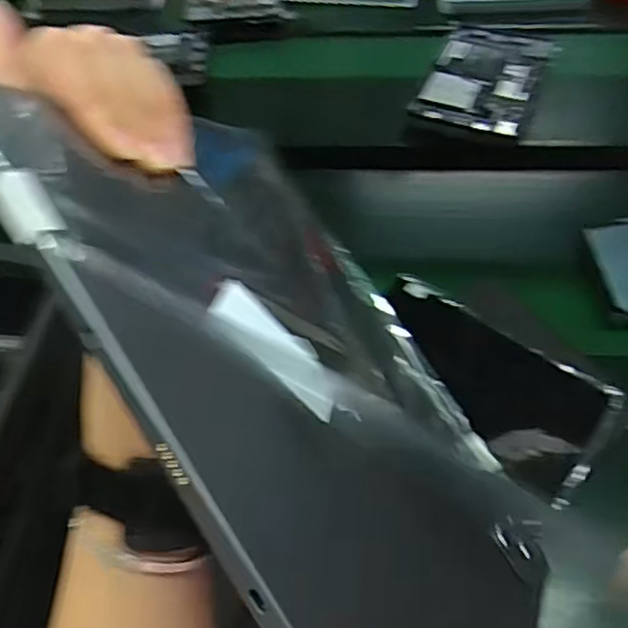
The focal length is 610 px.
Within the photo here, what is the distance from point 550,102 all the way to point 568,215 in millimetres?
187

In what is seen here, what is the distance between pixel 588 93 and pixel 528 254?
0.27 m

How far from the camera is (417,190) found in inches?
44.74

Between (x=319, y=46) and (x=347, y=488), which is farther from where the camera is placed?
(x=319, y=46)

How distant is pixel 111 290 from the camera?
0.542 feet

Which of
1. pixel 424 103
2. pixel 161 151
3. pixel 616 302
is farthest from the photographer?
pixel 424 103

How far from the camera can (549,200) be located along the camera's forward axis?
1017 mm

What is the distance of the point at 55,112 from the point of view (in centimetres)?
20.7

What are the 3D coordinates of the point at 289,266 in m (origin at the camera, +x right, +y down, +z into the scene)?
(-0.011, -0.021, 0.276)

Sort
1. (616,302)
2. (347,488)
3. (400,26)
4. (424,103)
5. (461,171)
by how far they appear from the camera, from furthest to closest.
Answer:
(400,26)
(461,171)
(424,103)
(616,302)
(347,488)

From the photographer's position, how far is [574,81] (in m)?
1.02

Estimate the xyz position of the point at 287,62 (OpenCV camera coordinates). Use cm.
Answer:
(-5.5, -52.3, 127.7)

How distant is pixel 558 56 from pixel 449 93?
232mm

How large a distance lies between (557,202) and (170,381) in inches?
38.26

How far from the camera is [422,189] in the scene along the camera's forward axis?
3.713 feet

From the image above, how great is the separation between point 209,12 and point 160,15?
0.15 metres

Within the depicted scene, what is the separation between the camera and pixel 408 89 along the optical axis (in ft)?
3.21

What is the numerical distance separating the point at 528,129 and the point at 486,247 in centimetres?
21.8

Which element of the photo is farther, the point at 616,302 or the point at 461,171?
the point at 461,171

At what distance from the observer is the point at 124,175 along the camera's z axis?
8.62 inches

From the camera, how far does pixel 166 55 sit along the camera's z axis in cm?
102.7

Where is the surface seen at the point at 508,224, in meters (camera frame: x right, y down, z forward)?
(0.338, -0.156, 1.070)

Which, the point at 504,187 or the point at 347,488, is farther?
the point at 504,187
